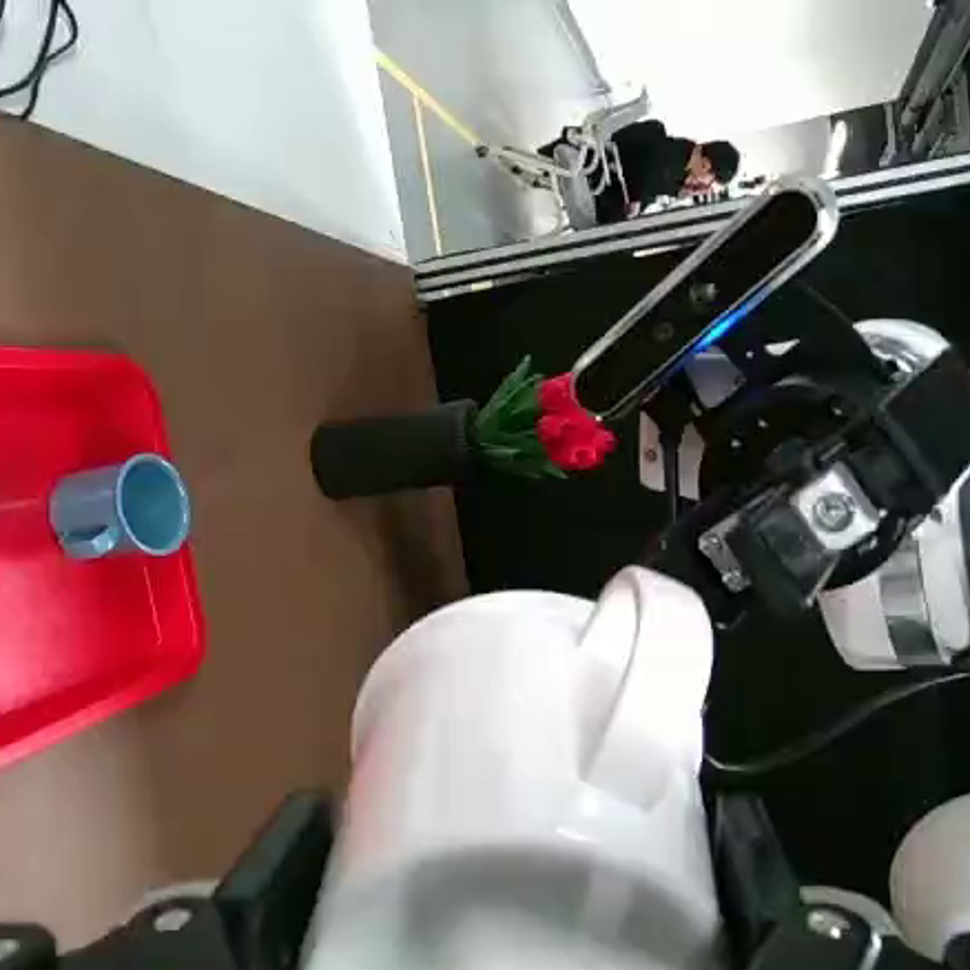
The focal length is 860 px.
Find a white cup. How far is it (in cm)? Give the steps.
Position in the image: (517, 906)
Edges: (344, 816), (703, 816)
Size in the image = 703 - 344 = 359 px
True size ~ 5.5 cm
Depth = focal length * true size / size in the image = 860 * 5.5 / 359 = 13.2 cm
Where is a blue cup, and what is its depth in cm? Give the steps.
Position in the image: (129, 508)
Edges: (116, 465), (122, 553)
Size in the image = sqrt((122 - 116)**2 + (553 - 465)**2) = 88 px
True size ~ 6.4 cm
Depth = focal length * true size / size in the image = 860 * 6.4 / 88 = 62.5 cm
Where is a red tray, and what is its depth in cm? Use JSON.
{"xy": [1, 643], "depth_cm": 57.4}
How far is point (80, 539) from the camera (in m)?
0.621
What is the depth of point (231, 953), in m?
0.100
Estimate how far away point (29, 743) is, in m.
0.556
